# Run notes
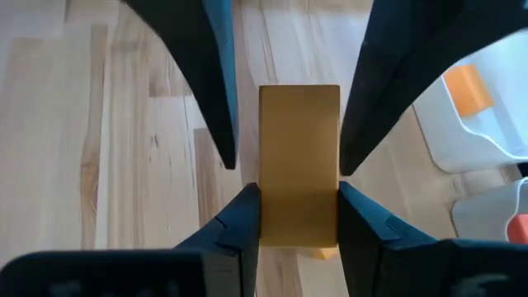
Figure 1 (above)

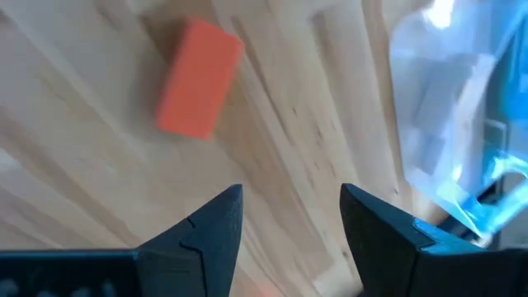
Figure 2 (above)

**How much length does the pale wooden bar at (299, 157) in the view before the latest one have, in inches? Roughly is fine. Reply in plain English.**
Roughly 2 in.

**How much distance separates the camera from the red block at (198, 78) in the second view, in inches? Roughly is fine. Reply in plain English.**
I'd say 6 in.

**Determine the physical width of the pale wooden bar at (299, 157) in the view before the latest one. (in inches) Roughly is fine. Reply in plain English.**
About 1 in.

